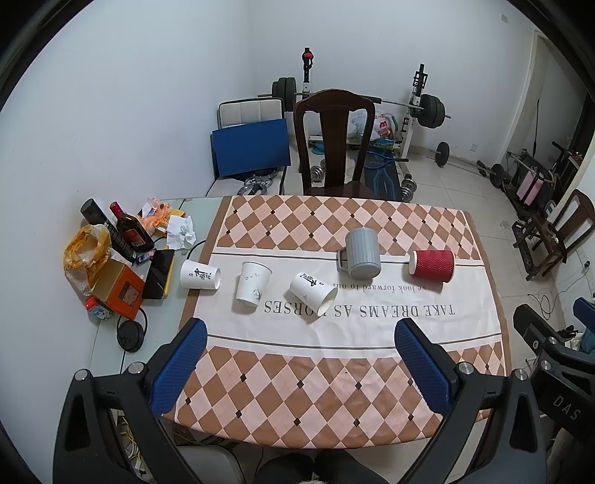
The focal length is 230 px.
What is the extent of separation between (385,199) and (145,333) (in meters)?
1.620

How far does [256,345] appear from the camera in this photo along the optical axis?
44.9cm

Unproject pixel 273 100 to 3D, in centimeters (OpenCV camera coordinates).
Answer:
(-14.3, -84.9, 107.3)

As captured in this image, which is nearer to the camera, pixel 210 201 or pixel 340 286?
pixel 340 286

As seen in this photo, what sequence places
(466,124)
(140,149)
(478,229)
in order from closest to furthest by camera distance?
(140,149) < (478,229) < (466,124)

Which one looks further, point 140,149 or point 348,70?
point 348,70

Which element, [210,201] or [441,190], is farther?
[441,190]

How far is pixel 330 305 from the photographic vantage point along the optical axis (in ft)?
1.635

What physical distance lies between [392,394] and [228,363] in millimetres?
347

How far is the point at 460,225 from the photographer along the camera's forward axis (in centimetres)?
62.5

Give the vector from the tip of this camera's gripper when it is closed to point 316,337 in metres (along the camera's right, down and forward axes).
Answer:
(0.037, 0.145, 0.327)

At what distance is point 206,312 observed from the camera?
1.619 ft

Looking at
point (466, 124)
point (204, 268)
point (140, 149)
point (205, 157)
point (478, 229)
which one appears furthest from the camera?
point (466, 124)

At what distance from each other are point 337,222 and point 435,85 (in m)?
2.110

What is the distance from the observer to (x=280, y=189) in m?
1.169

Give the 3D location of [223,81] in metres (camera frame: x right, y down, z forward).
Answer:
(-0.470, -1.063, 1.075)

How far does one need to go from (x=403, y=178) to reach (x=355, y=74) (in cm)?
107.0

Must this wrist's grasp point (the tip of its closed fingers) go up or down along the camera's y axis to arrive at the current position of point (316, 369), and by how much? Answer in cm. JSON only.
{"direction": "down", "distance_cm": 20.1}

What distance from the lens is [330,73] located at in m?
1.590

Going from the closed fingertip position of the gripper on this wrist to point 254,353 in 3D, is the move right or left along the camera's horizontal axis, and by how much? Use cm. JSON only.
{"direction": "left", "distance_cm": 9.3}

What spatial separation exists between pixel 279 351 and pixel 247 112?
1.243 m

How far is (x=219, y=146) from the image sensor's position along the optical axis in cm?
113.8

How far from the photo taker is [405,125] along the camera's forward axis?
1.756m

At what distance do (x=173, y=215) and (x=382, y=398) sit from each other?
754 millimetres

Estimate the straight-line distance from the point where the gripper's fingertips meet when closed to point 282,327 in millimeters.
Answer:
367

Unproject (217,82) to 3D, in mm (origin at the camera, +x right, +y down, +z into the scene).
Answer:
(-478, -999, 1005)

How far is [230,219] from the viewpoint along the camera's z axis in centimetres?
65.8
